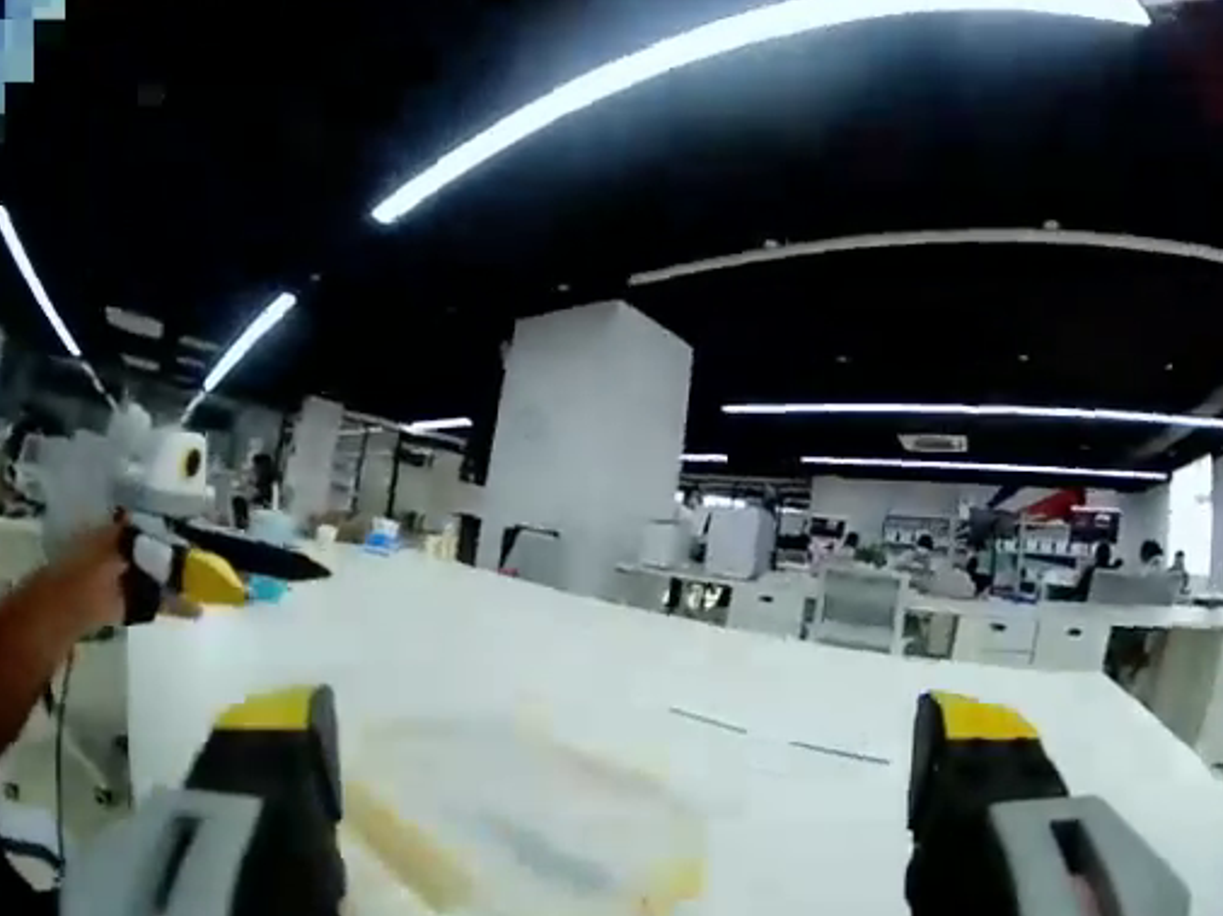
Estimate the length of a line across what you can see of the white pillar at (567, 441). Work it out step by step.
Real size ≈ 146.5 cm
Endpoints: (497, 429), (680, 462)
Apparent size = sqrt((680 - 497)^2 + (462 - 429)^2) = 186 px
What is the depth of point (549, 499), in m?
3.473
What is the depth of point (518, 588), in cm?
145.4
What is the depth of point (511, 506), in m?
3.686
